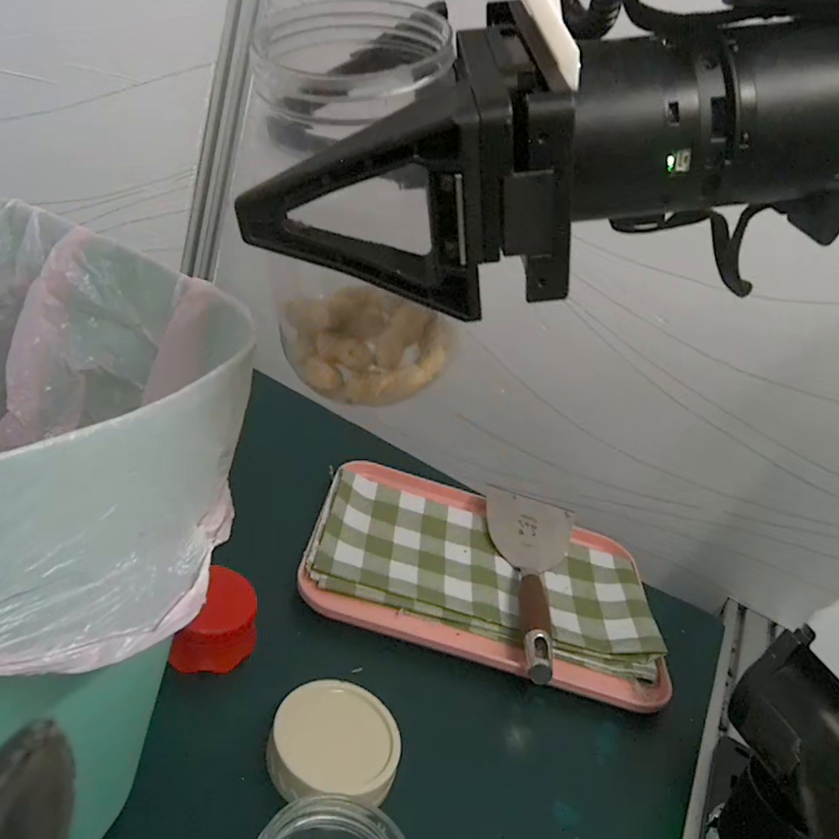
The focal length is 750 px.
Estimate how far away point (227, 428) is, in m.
0.293
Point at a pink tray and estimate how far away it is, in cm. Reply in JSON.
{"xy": [377, 617], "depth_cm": 56.7}
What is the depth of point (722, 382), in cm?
72.3
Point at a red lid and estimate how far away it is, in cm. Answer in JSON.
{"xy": [215, 645], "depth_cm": 47.4}
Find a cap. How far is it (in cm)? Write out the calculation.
Pixel: (332, 728)
Endpoints: (270, 737), (400, 744)
Size in pixels = sqrt((400 - 270)**2 + (744 - 737)**2) = 130 px
True size ~ 7.8 cm
Distance from the camera = focal length * true size / size in pixels = 750 * 7.8 / 130 = 45.0 cm
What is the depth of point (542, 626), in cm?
58.3
